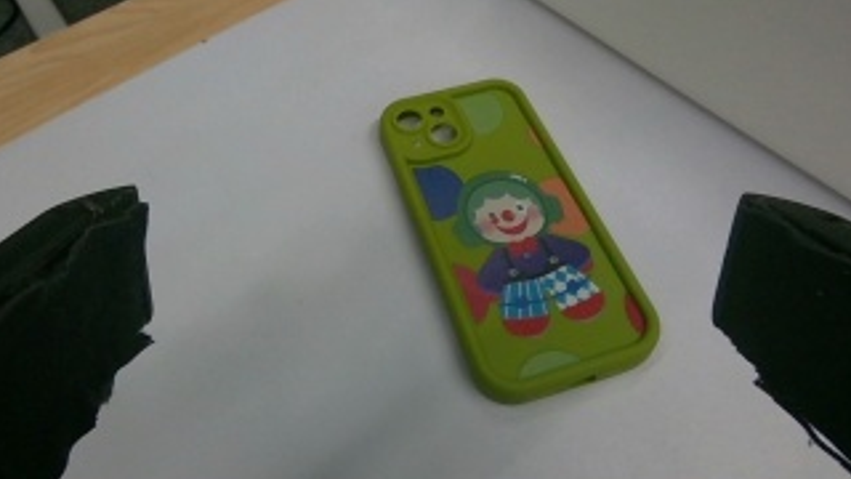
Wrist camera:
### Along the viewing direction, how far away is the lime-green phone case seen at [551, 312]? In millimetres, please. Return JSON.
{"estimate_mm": 226}

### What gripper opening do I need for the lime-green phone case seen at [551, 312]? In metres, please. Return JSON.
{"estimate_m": 0.074}

